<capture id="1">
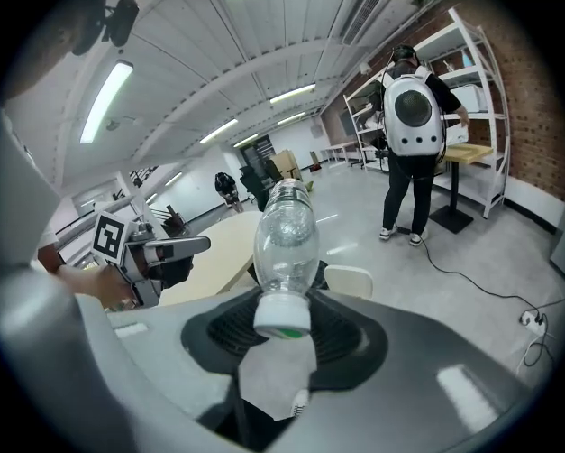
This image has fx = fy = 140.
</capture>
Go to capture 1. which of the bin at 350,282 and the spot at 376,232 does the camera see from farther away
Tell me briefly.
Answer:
Farther: the spot at 376,232
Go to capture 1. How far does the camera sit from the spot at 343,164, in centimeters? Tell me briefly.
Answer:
It's roughly 431.7cm from the lens.
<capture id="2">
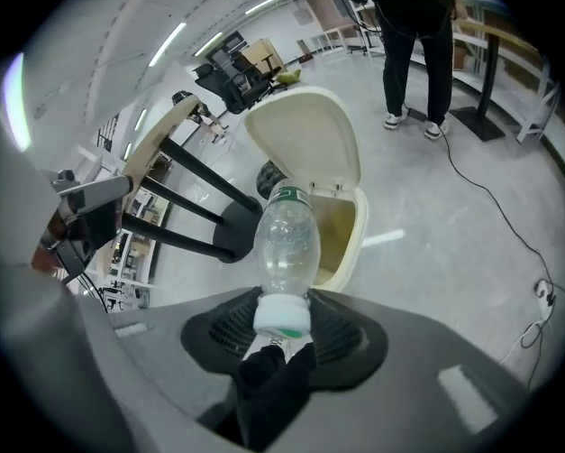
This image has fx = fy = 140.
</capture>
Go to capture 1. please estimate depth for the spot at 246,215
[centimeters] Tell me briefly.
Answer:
It's 100.5cm away.
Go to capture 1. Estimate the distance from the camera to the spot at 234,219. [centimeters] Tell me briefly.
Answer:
103.1cm.
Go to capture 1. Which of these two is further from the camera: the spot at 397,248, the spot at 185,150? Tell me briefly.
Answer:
Farther: the spot at 185,150
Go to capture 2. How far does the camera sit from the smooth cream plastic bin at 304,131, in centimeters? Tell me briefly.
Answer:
Looks like 19.8cm.
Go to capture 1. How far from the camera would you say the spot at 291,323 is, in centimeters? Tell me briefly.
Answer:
Close to 7.2cm.
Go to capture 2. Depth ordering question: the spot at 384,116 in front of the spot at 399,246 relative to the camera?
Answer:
Nope
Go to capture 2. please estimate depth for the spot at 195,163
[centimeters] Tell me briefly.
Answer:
Maybe 57.7cm.
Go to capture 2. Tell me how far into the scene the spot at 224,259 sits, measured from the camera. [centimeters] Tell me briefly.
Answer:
Close to 93.3cm.
